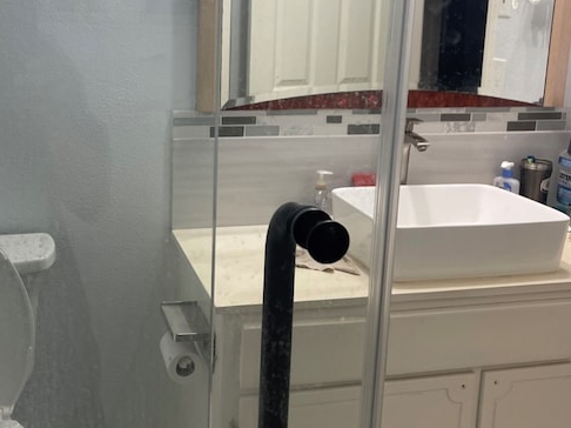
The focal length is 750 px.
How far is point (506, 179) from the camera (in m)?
1.99
